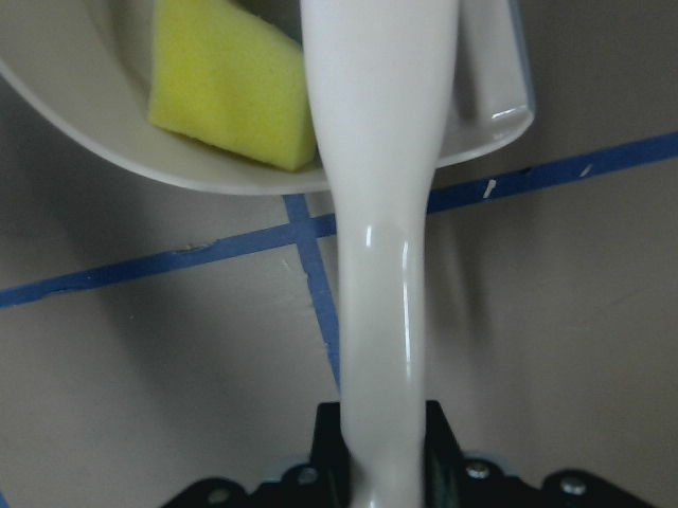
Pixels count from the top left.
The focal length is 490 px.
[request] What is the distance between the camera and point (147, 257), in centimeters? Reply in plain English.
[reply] Along the camera's viewing axis, point (147, 257) is 23.7 cm out.
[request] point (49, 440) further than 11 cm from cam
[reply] yes
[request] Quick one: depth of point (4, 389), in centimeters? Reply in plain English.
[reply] The camera is separated from point (4, 389) by 27.7 cm.
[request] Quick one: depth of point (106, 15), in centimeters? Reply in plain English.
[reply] The depth of point (106, 15) is 19.7 cm.
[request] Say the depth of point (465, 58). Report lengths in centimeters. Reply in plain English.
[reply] Measured from the camera, point (465, 58) is 18.8 cm away.
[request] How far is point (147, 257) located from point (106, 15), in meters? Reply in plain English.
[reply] The segment joining point (147, 257) and point (106, 15) has a length of 0.106 m.
